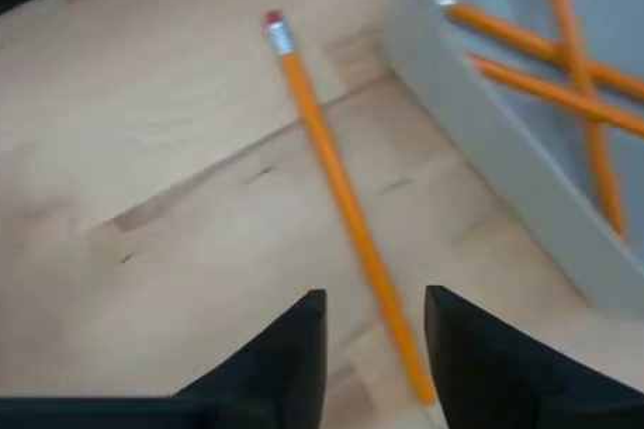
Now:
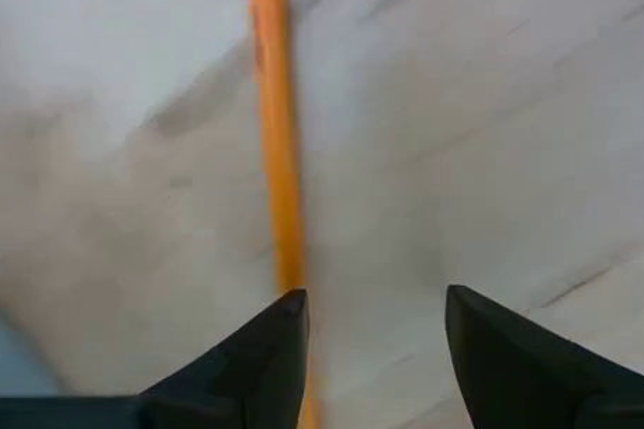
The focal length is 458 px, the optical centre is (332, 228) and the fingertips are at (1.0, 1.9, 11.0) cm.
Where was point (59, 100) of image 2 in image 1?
[52, 200]
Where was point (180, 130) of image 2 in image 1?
[132, 226]
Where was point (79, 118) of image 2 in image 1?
[64, 213]
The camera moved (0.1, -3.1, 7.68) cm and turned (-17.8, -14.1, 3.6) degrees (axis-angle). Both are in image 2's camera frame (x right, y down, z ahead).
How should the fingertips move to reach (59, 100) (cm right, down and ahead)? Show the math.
In image 1: (52, 200)
Lens distortion: small
Without the rotation = (52, 200) rotated by (17.8, 14.1, -3.6) degrees = (173, 75)
Shift in x = 173 - 59 = 114 px
Pixels from centre = 173 - 332 = -159 px
Depth = (focal length · move right - pixels from centre · move ahead) / shift = (458 · 0.1 - (-159) · 7.68) / 114 = (45.8 - (-1221.12)) / 114 = 1266.92 / 114 = 11.1 cm
Right of the camera = (x - centre x) · depth / focal length = (59 - 332) · 11.1 / 458 = -6.6 cm
Down from the camera = (y - centre y) · depth / focal length = (100 - 228) · 11.1 / 458 = -3.1 cm
Offset = (right, down, depth) - fingertips = (-6.6, -3.1, 11.1) - (1.0, 1.9, 11.0) = (-7.6, -5.0, 0.1) cm
If I closed now, would that point be between the fingertips? no
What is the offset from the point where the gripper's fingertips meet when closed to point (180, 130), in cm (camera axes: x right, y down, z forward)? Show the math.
In image 1: (132, 226)
Lens distortion: small
Without the rotation = (132, 226) rotated by (17.8, 14.1, -3.6) degrees = (246, 93)
Shift in x = 246 - 180 = 66 px
Pixels from centre = 246 - 332 = -86 px
Depth = (focal length · move right - pixels from centre · move ahead) / shift = (458 · 0.1 - (-86) · 7.68) / 66 = (45.8 - (-660.48)) / 66 = 706.28 / 66 = 10.7 cm
Right of the camera = (x - centre x) · depth / focal length = (180 - 332) · 10.7 / 458 = -3.6 cm
Down from the camera = (y - centre y) · depth / focal length = (130 - 228) · 10.7 / 458 = -2.3 cm
Offset = (right, down, depth) - fingertips = (-3.6, -2.3, 10.7) - (1.0, 1.9, 11.0) = (-4.6, -4.2, -0.3) cm
If I closed now, would that point be between the fingertips? no
